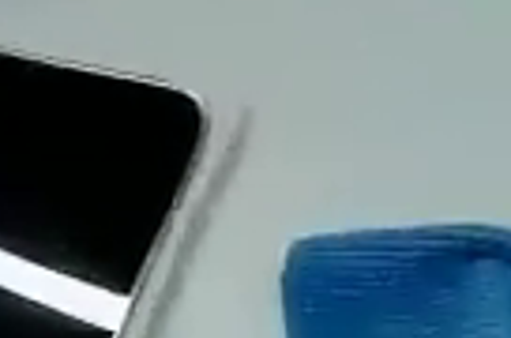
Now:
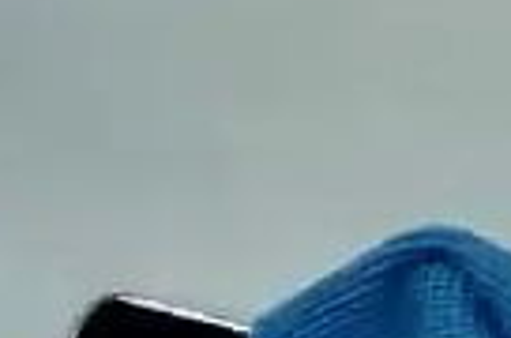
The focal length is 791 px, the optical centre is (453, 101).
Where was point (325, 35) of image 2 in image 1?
out of view
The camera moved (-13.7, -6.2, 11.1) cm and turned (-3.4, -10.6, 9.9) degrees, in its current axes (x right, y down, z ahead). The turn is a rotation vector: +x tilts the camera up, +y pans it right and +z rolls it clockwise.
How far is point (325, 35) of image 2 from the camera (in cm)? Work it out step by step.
In image 1: out of view, so can't triangulate
Estimated depth ~ 21.2 cm
